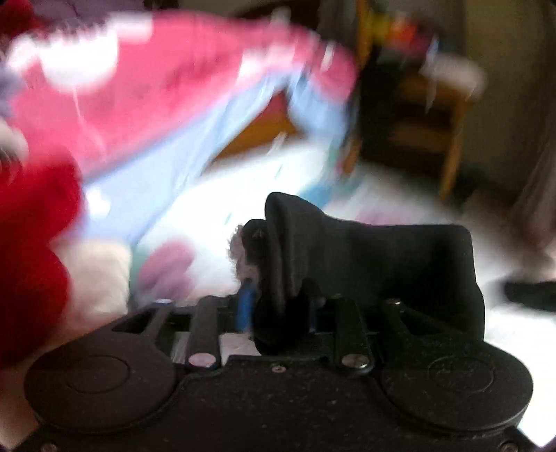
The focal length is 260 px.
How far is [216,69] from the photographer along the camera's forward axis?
33.5 centimetres

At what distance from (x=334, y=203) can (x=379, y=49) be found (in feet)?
1.800

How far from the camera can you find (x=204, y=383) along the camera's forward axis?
5.1cm

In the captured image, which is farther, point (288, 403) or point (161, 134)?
point (161, 134)

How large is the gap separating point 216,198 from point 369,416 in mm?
456

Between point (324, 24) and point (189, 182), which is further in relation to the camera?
point (324, 24)

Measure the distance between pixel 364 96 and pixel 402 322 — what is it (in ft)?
2.764

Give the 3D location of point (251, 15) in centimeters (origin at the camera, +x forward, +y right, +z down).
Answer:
(149.6, -20.7, -159.9)

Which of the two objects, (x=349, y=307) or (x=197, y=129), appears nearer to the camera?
(x=349, y=307)

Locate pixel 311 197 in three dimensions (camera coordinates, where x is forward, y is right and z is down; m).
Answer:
(0.776, 0.101, -0.080)

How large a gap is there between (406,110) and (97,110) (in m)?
0.872

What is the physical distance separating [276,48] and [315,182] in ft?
1.563

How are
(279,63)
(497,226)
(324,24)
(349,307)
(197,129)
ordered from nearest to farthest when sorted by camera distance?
(349,307) → (197,129) → (279,63) → (497,226) → (324,24)

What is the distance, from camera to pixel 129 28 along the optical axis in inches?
8.31

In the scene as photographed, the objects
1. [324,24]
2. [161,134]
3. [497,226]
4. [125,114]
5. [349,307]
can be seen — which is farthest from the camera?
[324,24]

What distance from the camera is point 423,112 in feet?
2.339

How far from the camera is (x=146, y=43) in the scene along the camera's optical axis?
233 millimetres

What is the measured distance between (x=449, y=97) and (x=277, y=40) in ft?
1.846

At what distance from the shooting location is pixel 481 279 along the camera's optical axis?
0.477 m

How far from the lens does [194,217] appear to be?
43.3cm

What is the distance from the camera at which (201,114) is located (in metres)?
0.358

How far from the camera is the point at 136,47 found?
0.224 meters

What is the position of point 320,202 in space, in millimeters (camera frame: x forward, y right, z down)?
(772, 129, -65)
